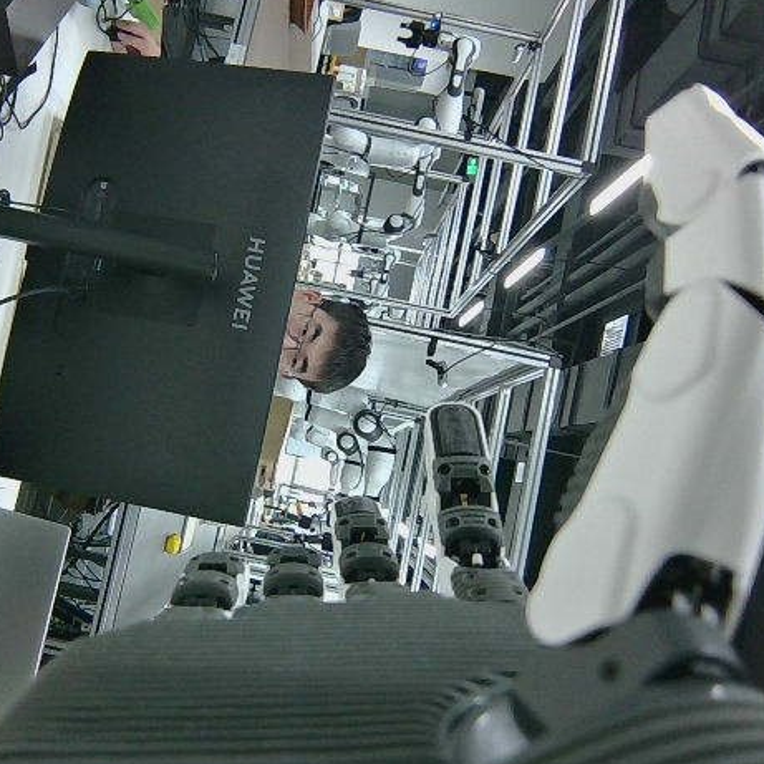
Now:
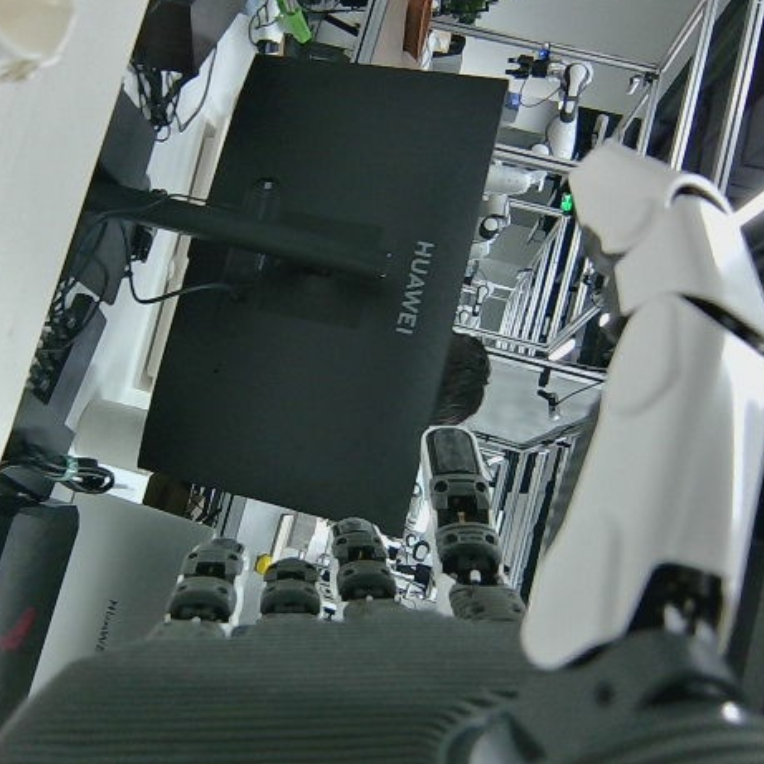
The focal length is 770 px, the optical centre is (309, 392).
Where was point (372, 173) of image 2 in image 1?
[203, 172]
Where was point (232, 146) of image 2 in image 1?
[65, 147]
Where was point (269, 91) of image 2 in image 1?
[101, 90]
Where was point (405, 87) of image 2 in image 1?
[233, 84]
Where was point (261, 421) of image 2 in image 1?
[105, 421]
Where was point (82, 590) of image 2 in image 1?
out of view
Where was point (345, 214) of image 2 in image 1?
[178, 214]
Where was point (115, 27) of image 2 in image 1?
out of view
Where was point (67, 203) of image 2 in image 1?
out of view
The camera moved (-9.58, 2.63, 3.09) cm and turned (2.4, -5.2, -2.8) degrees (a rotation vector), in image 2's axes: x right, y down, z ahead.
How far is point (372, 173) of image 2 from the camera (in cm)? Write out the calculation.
Same point in image 1: (203, 172)
Lens distortion: small
With the camera's turn undone = (203, 172) rotated by (-2.4, 5.2, 2.8) degrees = (284, 205)
Shift in x = 284 - 372 = -88 px
Pixels from centre = 284 - 309 = -25 px
Depth = (focal length * move right - pixels from centre * move ahead) / shift = (770 * (-9.58) - (-25) * 3.09) / (-88) = (-7376.6 - (-77.25)) / (-88) = -7299.35 / (-88) = 82.9 cm
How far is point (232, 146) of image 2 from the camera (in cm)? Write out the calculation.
Same point in image 1: (65, 147)
Lens distortion: small
With the camera's turn undone = (65, 147) rotated by (-2.4, 5.2, 2.8) degrees = (153, 178)
Shift in x = 153 - 232 = -79 px
Pixels from centre = 153 - 309 = -156 px
Depth = (focal length * move right - pixels from centre * move ahead) / shift = (770 * (-9.58) - (-156) * 3.09) / (-79) = (-7376.6 - (-482.04)) / (-79) = -6894.56 / (-79) = 87.3 cm
